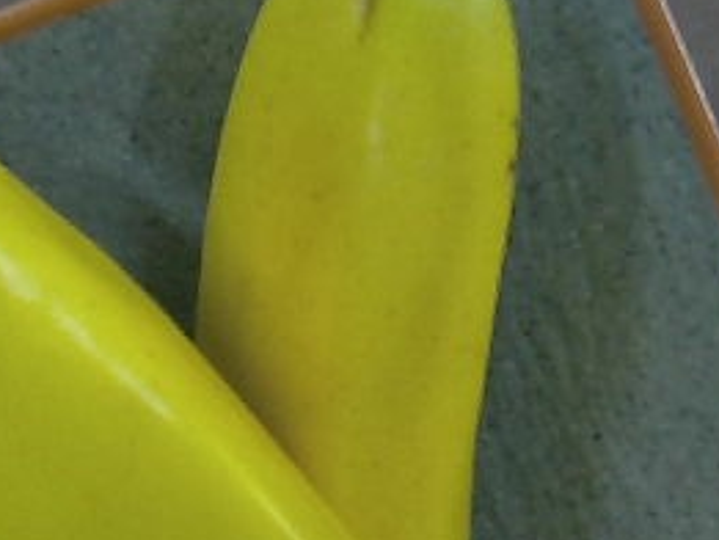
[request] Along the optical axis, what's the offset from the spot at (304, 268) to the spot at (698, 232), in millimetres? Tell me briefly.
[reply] It's 24 mm farther away.
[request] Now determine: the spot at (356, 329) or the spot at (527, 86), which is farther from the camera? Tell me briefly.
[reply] Farther: the spot at (527, 86)
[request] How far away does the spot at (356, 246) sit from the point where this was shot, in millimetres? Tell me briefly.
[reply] It's 160 mm away.
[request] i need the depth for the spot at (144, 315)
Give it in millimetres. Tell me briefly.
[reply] About 145 mm from the camera.
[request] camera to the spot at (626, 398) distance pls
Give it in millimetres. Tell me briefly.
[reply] About 195 mm.
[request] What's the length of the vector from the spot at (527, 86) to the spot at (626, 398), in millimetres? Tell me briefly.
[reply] About 48 mm.
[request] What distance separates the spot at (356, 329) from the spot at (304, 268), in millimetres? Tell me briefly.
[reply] It comes to 10 mm.
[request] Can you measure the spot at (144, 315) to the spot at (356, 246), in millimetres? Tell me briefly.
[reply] 30 mm or so.
